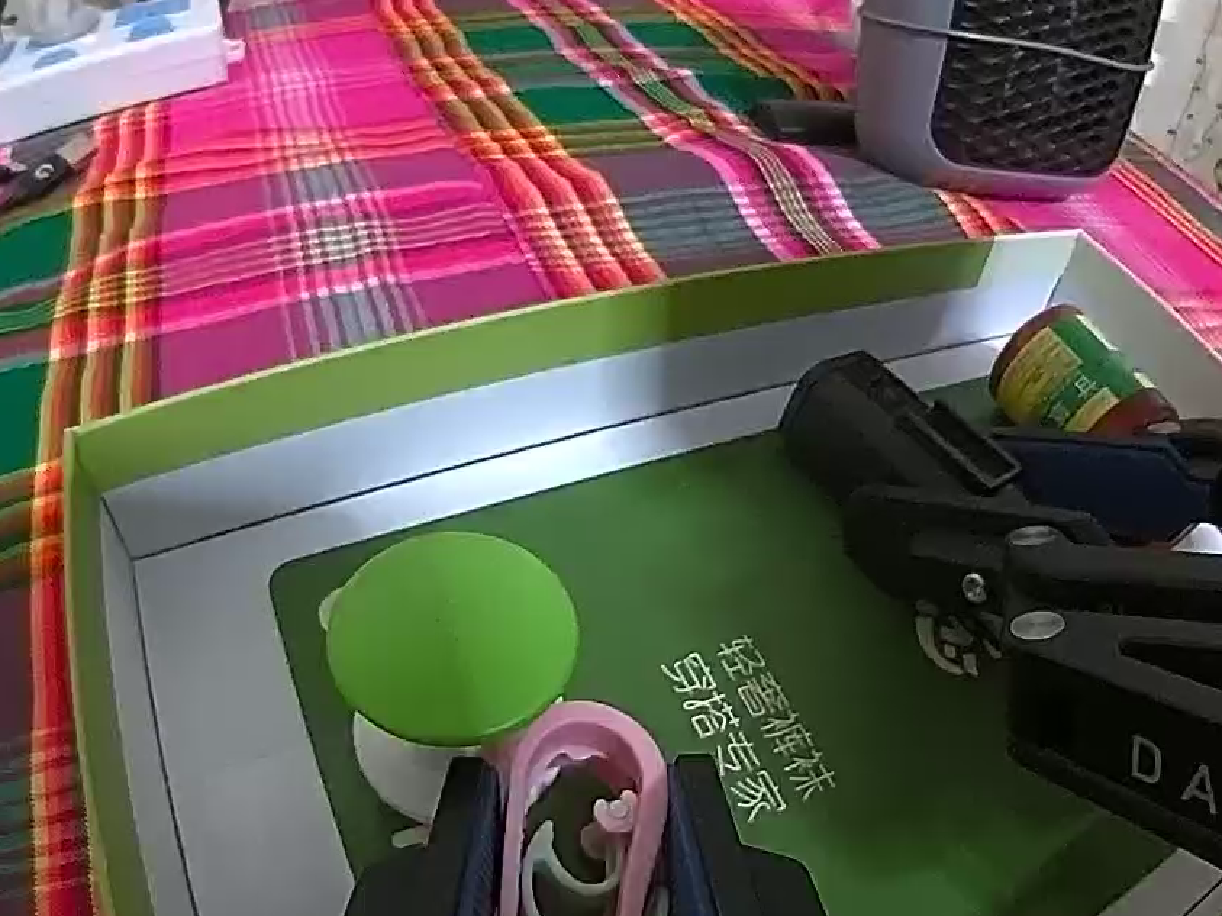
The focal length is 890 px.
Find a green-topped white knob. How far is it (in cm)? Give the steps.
Pixel: (452, 634)
Endpoints: (349, 708), (554, 571)
Apparent span = √((554 - 349)² + (708 - 571)²) = 247 px
True span ≈ 3.3 cm
Depth = focal length × true span / apparent span = 890 × 3.3 / 247 = 11.9 cm
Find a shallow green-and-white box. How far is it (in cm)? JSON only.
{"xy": [112, 583], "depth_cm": 13.4}
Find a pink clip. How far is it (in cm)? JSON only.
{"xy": [576, 800], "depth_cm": 11.8}
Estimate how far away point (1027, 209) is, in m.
0.276
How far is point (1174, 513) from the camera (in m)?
0.133
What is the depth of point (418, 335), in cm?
14.5
